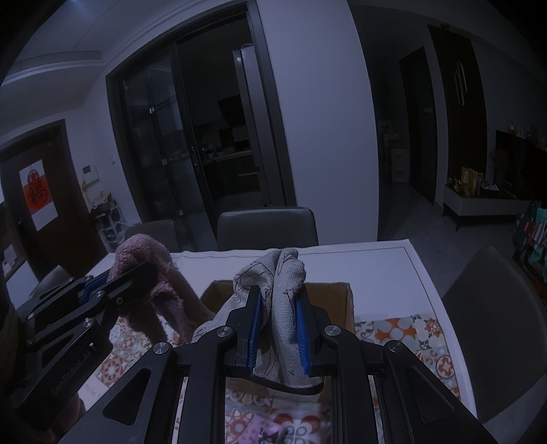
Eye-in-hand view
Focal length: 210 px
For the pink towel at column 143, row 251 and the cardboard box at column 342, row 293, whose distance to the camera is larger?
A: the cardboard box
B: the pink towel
A: the cardboard box

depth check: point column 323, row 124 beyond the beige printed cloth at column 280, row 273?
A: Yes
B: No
A: Yes

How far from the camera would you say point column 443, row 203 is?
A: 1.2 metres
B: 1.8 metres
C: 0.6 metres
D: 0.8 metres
B: 1.8 metres

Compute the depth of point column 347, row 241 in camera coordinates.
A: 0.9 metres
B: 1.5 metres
B: 1.5 metres

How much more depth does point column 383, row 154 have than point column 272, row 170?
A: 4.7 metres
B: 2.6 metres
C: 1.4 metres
C: 1.4 metres

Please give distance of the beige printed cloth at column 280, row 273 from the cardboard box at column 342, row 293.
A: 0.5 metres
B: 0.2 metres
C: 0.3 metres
B: 0.2 metres

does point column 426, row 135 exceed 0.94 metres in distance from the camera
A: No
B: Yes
B: Yes

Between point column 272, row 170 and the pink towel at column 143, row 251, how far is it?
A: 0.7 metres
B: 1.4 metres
B: 1.4 metres

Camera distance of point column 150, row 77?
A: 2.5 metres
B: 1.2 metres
B: 1.2 metres

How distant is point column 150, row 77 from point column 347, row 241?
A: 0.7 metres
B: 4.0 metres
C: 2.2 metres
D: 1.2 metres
C: 2.2 metres

